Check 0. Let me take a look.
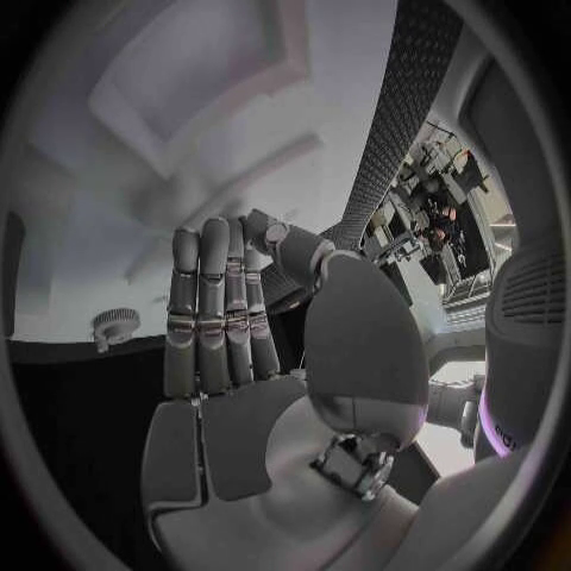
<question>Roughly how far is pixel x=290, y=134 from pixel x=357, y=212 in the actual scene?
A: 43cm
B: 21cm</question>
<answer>B</answer>
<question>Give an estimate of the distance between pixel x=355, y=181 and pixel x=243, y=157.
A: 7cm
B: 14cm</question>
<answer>B</answer>
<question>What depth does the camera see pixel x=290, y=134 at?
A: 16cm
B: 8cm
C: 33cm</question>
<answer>B</answer>
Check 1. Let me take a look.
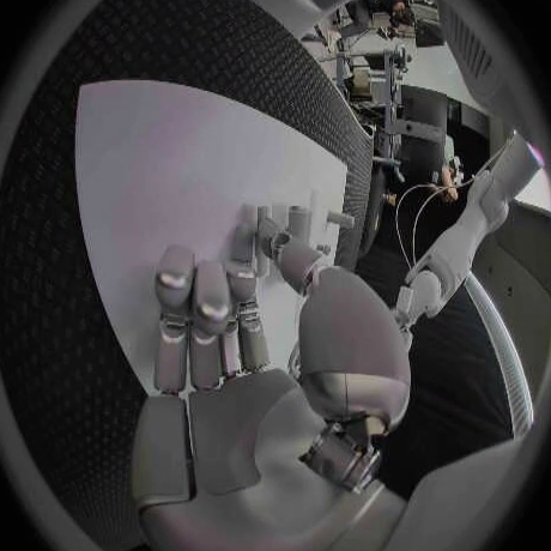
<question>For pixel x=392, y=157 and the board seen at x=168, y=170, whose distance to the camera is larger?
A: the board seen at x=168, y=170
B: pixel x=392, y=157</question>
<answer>B</answer>
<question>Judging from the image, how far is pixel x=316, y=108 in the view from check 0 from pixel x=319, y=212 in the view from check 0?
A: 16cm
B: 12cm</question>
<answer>B</answer>
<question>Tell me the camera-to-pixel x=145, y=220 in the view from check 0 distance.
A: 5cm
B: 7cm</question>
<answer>B</answer>
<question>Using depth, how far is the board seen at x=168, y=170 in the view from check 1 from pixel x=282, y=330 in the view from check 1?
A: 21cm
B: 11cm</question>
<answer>A</answer>
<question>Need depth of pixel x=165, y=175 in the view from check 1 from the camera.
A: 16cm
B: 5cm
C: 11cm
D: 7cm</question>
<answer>D</answer>
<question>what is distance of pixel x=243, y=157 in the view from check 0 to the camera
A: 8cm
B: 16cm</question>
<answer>A</answer>
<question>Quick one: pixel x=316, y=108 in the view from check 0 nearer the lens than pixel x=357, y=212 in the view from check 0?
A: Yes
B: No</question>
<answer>A</answer>
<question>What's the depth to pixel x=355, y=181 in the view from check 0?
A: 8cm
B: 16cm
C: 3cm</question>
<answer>B</answer>
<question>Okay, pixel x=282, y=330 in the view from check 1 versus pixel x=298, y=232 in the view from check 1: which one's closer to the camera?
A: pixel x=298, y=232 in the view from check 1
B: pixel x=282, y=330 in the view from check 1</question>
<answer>A</answer>
